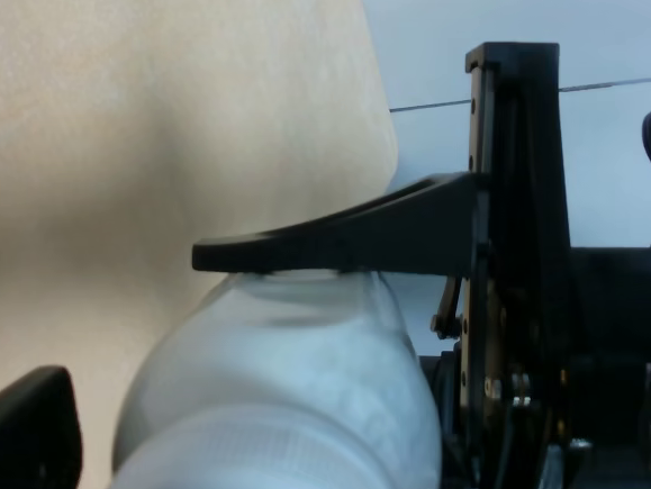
[request] How much distance lies between the spot at pixel <604, 165> and the spot at pixel <17, 446>, point to point? Answer in inches.
[reply] approximately 14.1 inches
[request] Camera distance of the spot at pixel <611, 3>? Answer in inches.
[reply] approximately 13.9 inches
[request] Give me the depth of the spot at pixel <611, 108>. Answer in inches.
[reply] approximately 14.6 inches
[request] In three-dimensional space, how far apart are the spot at pixel <611, 3> and the spot at pixel <644, 90>? Answer in inches.
[reply] approximately 1.9 inches
[request] Identify whichever of the spot at pixel <452, 225> and the spot at pixel <17, 446> lies farther from the camera.
[reply] the spot at pixel <452, 225>
[request] Ranking the spot at pixel <9, 479> and the spot at pixel <604, 165> by distance from the camera, which comes out farther?
[reply] the spot at pixel <604, 165>
[request] Give me the depth of the spot at pixel <644, 90>. Answer in inches.
[reply] approximately 14.3 inches
